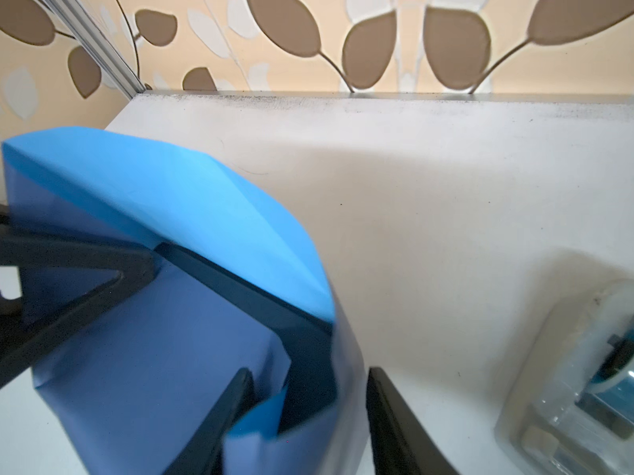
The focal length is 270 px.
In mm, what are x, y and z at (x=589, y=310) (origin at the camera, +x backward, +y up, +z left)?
(-158, -39, -158)

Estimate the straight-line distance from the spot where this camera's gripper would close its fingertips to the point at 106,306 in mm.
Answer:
100

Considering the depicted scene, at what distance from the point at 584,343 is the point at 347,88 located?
0.38 metres

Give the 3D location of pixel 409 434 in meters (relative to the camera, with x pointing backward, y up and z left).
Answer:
(-0.062, -0.042, -0.021)

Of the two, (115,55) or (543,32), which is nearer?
(543,32)

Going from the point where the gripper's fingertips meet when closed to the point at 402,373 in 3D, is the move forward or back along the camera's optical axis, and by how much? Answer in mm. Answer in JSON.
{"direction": "forward", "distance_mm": 110}

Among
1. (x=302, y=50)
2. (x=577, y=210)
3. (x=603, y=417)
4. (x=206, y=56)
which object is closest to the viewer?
(x=603, y=417)

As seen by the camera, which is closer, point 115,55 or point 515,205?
point 515,205

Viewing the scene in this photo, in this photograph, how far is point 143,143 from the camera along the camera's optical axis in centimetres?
9.3

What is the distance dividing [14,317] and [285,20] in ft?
1.33

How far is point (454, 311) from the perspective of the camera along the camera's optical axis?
216 mm

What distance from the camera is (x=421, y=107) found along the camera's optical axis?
1.083 feet

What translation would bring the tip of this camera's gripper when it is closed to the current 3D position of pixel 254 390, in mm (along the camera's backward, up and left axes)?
(-5, -6, 20)

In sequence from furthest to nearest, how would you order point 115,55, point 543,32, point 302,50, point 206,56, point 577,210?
1. point 115,55
2. point 206,56
3. point 302,50
4. point 543,32
5. point 577,210

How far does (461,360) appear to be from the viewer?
20.0 cm

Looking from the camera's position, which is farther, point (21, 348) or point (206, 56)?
point (206, 56)

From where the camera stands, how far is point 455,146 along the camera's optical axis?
0.29 metres

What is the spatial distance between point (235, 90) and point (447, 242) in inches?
17.88

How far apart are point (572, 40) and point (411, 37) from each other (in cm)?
15.8

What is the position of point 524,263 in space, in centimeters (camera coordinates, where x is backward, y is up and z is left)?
(-22.0, -1.9, -16.9)

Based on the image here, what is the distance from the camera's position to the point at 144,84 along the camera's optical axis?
0.59 meters

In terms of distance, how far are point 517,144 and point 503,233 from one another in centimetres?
10.3

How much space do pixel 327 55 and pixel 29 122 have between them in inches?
21.66

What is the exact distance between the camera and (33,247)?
0.10 m

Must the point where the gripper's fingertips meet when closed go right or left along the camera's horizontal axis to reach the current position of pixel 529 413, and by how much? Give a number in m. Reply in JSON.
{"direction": "right", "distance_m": 0.124}

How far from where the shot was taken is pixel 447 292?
22.4 cm

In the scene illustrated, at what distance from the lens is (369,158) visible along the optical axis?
31.2cm
